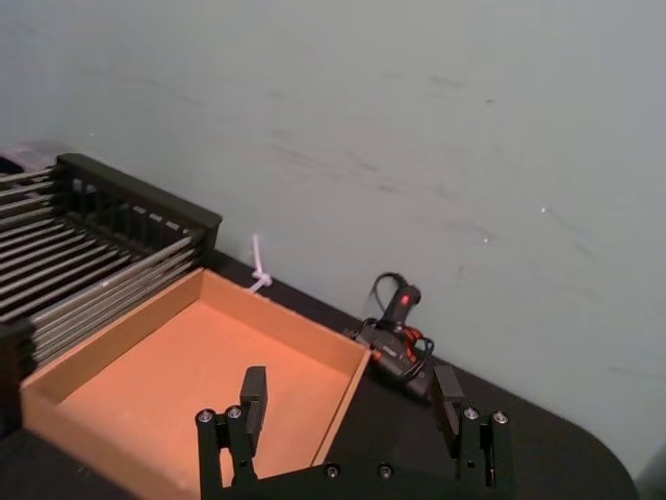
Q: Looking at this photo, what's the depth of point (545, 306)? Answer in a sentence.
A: Along the camera's viewing axis, point (545, 306) is 43.6 cm out.
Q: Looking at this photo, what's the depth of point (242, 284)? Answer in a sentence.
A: Along the camera's viewing axis, point (242, 284) is 50.3 cm out.
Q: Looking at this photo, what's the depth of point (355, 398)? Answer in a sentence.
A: Along the camera's viewing axis, point (355, 398) is 39.3 cm out.
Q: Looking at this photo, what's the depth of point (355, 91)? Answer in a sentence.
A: Along the camera's viewing axis, point (355, 91) is 42.7 cm out.
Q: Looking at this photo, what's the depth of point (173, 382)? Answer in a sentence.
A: Along the camera's viewing axis, point (173, 382) is 34.6 cm out.
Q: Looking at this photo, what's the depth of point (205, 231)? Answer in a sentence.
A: Along the camera's viewing axis, point (205, 231) is 42.5 cm out.
